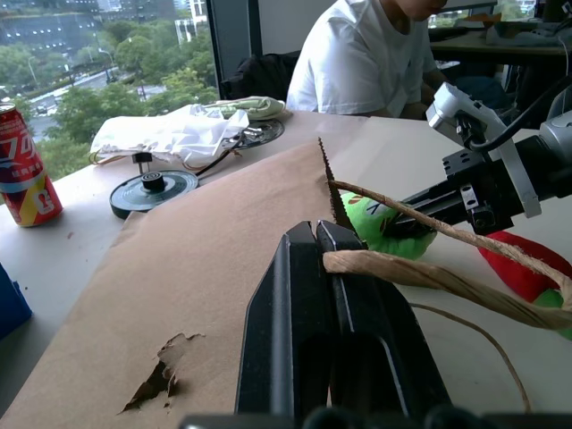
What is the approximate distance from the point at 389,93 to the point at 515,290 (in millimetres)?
688

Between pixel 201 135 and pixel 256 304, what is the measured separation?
543 millimetres

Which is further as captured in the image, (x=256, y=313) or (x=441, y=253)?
(x=441, y=253)

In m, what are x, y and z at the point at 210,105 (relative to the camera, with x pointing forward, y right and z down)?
(0.717, -0.153, -0.231)

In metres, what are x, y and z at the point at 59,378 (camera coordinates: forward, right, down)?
(0.151, -0.098, 0.069)

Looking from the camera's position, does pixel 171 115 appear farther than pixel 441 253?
Yes

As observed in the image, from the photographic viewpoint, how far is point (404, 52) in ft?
2.887

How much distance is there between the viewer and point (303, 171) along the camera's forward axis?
167mm

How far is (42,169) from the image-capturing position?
432mm

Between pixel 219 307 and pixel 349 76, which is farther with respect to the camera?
pixel 349 76

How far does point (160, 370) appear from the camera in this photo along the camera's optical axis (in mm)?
119

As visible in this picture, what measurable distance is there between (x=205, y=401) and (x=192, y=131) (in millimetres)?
533

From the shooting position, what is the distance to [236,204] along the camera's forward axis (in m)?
0.179

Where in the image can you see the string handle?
(429,277)

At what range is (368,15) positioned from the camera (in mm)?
825

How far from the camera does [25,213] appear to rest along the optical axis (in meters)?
0.430

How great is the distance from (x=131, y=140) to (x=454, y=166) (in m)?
0.497

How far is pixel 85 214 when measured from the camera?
45.9 centimetres
